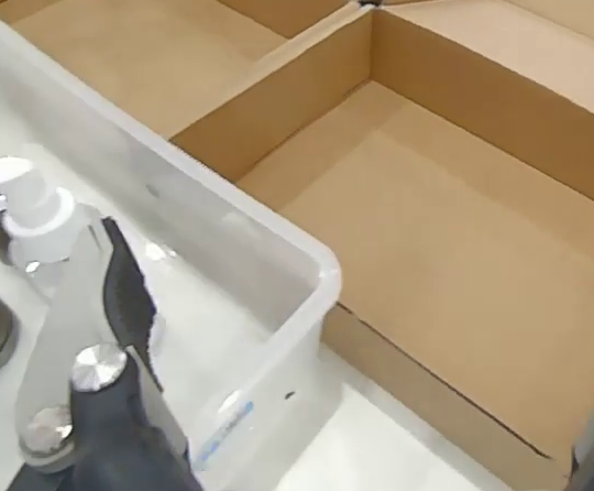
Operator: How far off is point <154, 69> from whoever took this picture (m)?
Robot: 0.453 metres.
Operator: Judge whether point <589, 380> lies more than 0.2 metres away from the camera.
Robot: Yes.
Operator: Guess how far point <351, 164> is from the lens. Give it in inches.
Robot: Estimated at 15.0 inches.
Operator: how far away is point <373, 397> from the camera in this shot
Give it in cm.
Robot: I'd say 29.3 centimetres.
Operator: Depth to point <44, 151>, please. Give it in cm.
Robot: Roughly 40.8 centimetres.
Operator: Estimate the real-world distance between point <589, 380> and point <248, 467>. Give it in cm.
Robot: 18.8 centimetres
